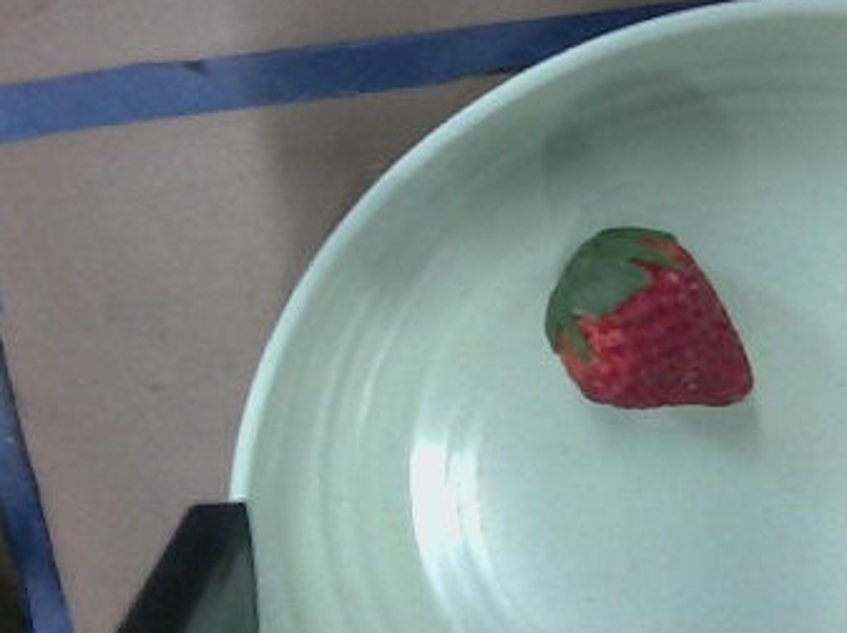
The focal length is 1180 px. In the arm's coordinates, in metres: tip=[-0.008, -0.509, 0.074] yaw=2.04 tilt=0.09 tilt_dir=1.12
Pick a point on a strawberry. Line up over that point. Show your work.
Strawberry: pixel (642, 335)
Going straight down, the gripper lands at: (577, 393)
Error right in the image ~ 0.011 m
Error up in the image ~ 0.010 m
Image right, in the arm's axes = (cos(yaw), sin(yaw)) = (cos(2.04), sin(2.04)) = (-0.452, 0.892)
Image up, in the arm's axes = (-sin(yaw), cos(yaw)) = (-0.892, -0.452)
Move = error right * image right + error up * image up = 0.011 * (-0.452, 0.892) + 0.010 * (-0.892, -0.452) = (-0.014, 0.005) m
Goal = tip + move = (-0.008, -0.509) + (-0.014, 0.005) = (-0.022, -0.504) m
Length of the move = sqrt((-0.014)**2 + 0.005**2) = 0.015 m
Lined up to begin with (within 0.02 m)? 0.015 < 0.02, so yes
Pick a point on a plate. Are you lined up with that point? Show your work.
Plate: pixel (564, 621)
Going straight down, the gripper lands at: (577, 393)
Error right in the image ~ -0.001 m
Error up in the image ~ -0.060 m
Image right, in the arm's axes = (cos(yaw), sin(yaw)) = (cos(2.04), sin(2.04)) = (-0.452, 0.892)
Image up, in the arm's axes = (-sin(yaw), cos(yaw)) = (-0.892, -0.452)
Move = error right * image right + error up * image up = -0.001 * (-0.452, 0.892) + (-0.060) * (-0.892, -0.452) = (0.054, 0.026) m
Goal = tip + move = (-0.008, -0.509) + (0.054, 0.026) = (0.046, -0.483) m
Length of the move = sqrt(0.054**2 + 0.026**2) = 0.060 m
Lined up (within 0.02 m)? 0.060 >= 0.02, so no
